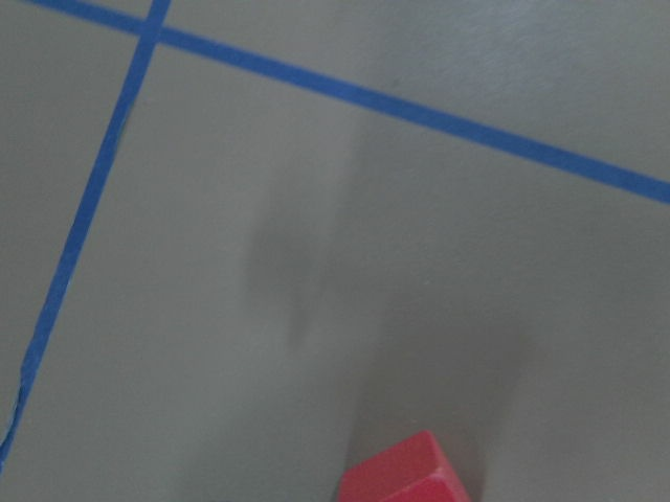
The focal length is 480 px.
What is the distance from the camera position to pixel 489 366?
0.239 metres

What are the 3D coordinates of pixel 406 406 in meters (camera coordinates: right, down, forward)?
(0.036, 0.079, 0.243)

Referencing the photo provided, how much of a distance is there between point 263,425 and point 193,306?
72 mm

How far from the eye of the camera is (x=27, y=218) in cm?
26.5

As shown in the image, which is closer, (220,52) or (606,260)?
(606,260)

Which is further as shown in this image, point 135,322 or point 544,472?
point 135,322

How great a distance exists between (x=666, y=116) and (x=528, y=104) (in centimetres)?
6.6

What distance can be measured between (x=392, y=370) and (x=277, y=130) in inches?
5.40

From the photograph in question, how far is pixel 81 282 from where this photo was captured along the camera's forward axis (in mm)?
261

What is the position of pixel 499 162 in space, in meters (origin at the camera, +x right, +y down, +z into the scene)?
(0.082, -0.043, 0.241)

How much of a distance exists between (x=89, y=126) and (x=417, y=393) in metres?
0.224

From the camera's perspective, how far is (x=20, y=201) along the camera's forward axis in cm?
26.5

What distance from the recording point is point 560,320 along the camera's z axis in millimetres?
237

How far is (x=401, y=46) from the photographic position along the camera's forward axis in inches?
9.71

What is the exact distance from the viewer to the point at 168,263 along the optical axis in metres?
0.257

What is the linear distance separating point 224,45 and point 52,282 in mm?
158

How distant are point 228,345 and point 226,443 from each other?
2.01 inches

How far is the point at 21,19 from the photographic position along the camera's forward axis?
0.877 feet

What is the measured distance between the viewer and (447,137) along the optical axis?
0.799 feet

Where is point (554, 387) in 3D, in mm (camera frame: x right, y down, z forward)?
(107, 68, 236)

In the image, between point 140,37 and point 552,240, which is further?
point 140,37
